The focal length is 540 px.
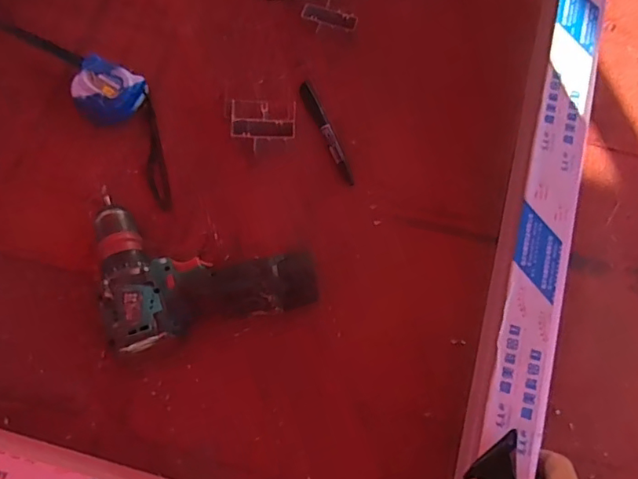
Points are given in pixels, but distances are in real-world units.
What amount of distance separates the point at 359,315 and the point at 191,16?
418 mm

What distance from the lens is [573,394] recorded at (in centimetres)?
52.0

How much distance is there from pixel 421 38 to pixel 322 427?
0.45 metres

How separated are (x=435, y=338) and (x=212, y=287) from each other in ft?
0.74

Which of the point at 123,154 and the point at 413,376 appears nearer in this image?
the point at 413,376

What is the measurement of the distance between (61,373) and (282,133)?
0.32 m

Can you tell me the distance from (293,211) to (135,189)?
0.567 feet

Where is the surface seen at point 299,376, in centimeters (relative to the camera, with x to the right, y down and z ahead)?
(-1.9, 13.2, 52.6)

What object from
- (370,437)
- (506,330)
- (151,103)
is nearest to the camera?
(506,330)

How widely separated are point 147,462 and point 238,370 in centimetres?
11.5

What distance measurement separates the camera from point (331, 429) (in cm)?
51.3

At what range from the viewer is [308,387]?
0.52 m

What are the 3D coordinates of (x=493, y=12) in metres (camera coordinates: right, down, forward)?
(0.206, -0.266, 0.640)

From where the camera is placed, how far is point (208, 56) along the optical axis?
0.65 m

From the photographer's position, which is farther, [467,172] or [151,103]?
[151,103]

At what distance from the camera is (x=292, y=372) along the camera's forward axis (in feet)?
1.73

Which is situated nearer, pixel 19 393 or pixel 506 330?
pixel 506 330

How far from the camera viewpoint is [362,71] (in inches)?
24.92

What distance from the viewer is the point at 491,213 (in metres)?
0.55

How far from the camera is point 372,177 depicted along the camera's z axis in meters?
0.58

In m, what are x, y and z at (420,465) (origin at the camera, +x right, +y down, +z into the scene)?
(0.093, 0.208, 0.501)

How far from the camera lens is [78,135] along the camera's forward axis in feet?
1.97

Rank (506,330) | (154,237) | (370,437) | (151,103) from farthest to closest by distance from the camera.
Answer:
(151,103) > (154,237) > (370,437) > (506,330)
